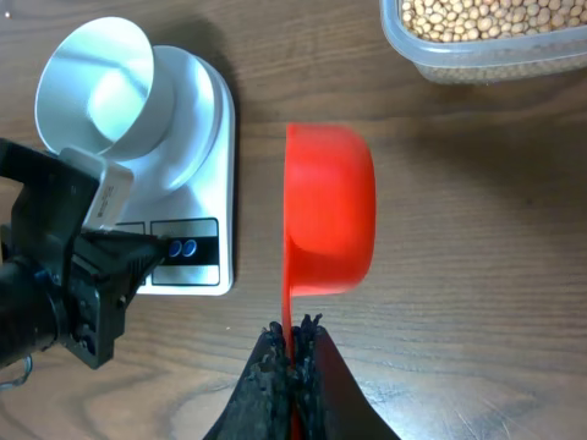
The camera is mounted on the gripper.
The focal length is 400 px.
<question>The point at (204, 147) is further than the point at (531, 315) by how much (m)? Format: JSON</question>
<answer>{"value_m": 0.062}</answer>
<question>The point at (517, 171) is further than the point at (281, 374) by how much (m)? Format: JSON</question>
<answer>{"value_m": 0.200}</answer>
<question>The point at (11, 124) is further than the point at (307, 395) by how much (m)? Format: JSON</question>
<answer>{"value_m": 0.388}</answer>
